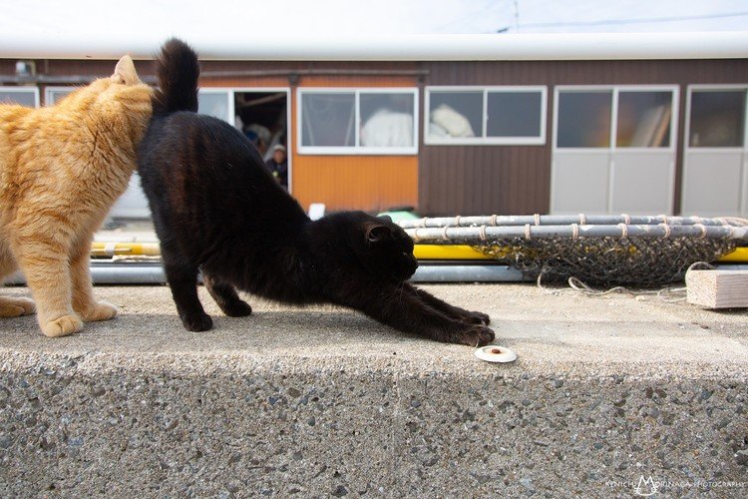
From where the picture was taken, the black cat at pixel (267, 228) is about 94 centimeters away.
